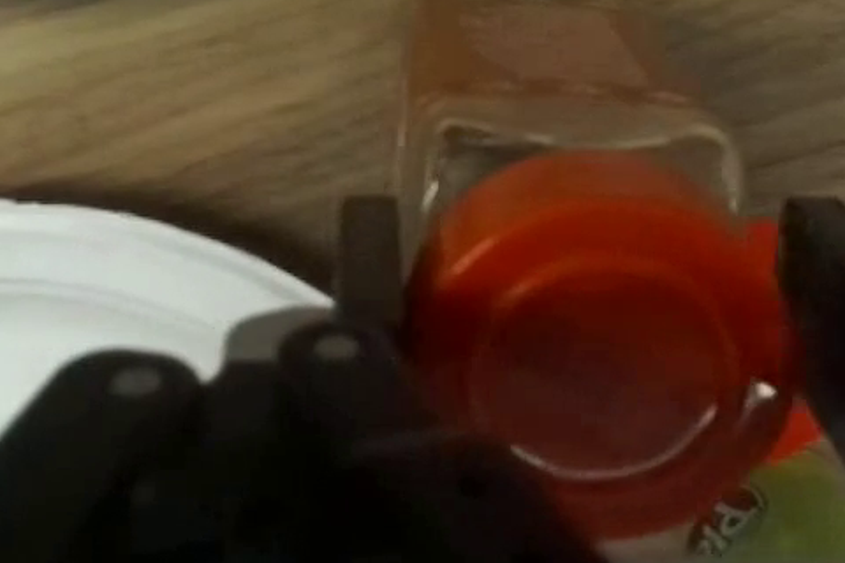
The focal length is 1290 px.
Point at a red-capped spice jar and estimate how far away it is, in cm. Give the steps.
Pixel: (594, 329)
Edge pixels: (413, 263), (770, 255)
Apparent size = √((770 − 413)² + (263 − 255)²) = 357 px
True size ≈ 4.1 cm
Depth = focal length × true size / apparent size = 1290 × 4.1 / 357 = 14.8 cm
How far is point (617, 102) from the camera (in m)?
0.17
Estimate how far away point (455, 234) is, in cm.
14.8
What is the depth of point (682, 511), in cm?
15.2
